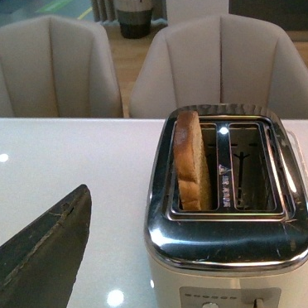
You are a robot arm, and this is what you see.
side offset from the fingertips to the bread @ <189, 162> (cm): left: 1.7
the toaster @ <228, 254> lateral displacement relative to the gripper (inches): right: 0.6
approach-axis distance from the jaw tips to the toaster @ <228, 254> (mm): 95
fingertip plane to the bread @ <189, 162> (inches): 6.5
